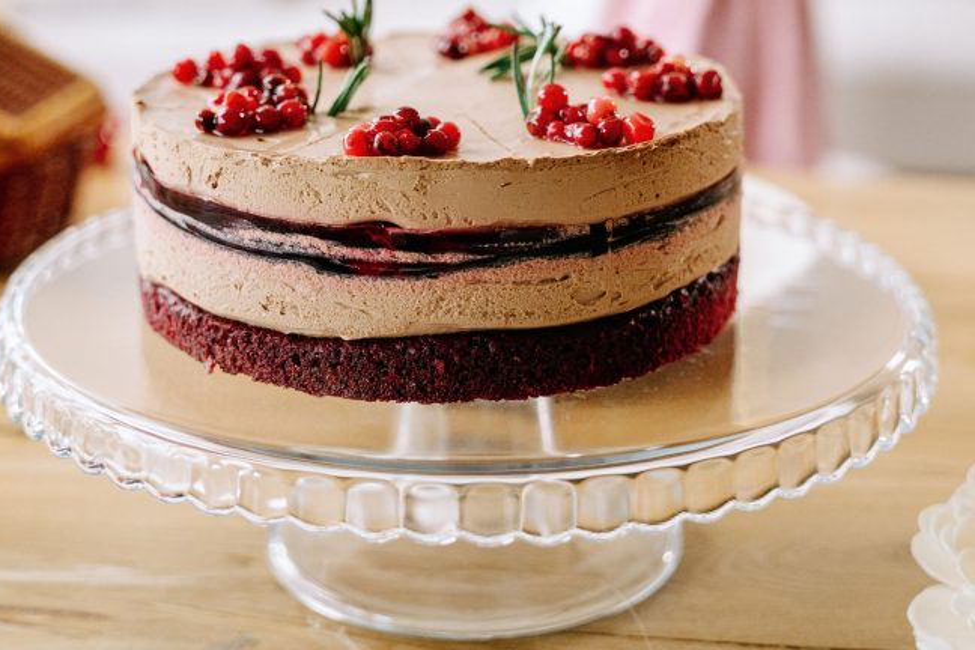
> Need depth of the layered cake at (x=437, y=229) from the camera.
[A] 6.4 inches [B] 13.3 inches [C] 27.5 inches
[C]
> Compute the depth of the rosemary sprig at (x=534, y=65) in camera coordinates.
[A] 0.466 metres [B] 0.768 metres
[B]
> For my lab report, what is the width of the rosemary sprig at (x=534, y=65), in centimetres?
1.8 centimetres
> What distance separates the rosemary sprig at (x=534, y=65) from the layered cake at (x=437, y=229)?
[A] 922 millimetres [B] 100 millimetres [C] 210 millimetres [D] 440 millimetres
[B]
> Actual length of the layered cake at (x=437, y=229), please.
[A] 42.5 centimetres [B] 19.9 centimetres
[B]
